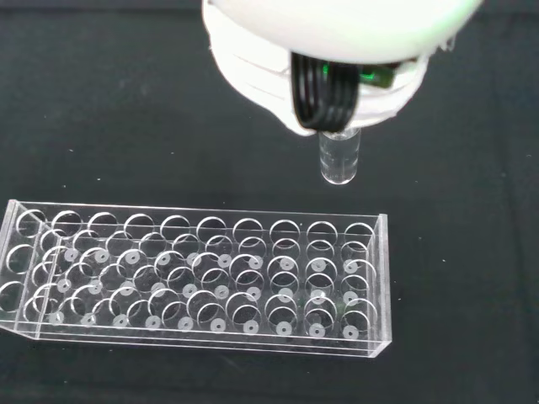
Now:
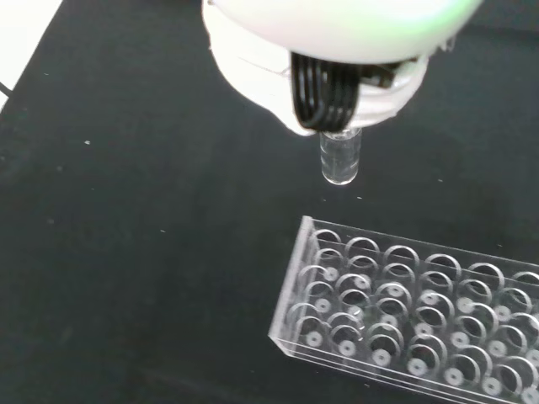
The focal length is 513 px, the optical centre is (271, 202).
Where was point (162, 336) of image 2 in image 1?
out of view
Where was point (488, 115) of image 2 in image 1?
[214, 88]
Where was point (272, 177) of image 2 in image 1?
[14, 172]
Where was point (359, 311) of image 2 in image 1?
[102, 284]
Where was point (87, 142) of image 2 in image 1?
out of view
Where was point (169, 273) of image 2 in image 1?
out of view
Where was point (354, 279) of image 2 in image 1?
[97, 255]
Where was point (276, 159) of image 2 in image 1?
[18, 154]
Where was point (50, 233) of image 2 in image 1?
out of view
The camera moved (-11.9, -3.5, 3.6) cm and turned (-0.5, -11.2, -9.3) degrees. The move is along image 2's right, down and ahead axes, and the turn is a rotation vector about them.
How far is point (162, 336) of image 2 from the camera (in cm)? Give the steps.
Match in image 1: out of view, so can't triangulate
Depth: about 38.7 cm
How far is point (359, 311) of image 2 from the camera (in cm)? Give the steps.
Match in image 1: (102, 284)
Lens distortion: small
With the camera's turn undone = (102, 284) rotated by (0.5, 11.2, 9.3) degrees = (197, 257)
Shift in x = 197 - 359 = -162 px
Pixels from centre = 197 - 271 = -74 px
Depth = (focal length * move right - pixels from centre * move ahead) / shift = (513 * (-11.9) - (-74) * 3.6) / (-162) = (-6104.7 - (-266.4)) / (-162) = -5838.3 / (-162) = 36.0 cm
